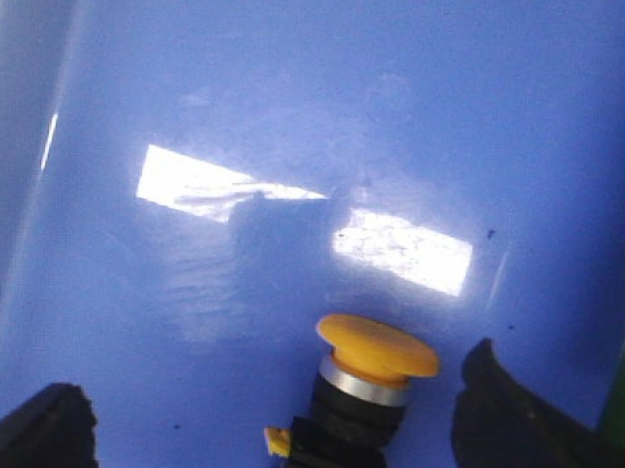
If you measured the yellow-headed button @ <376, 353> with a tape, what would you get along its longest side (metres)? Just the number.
0.036
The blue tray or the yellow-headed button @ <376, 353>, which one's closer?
yellow-headed button
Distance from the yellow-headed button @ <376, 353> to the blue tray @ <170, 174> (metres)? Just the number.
0.091
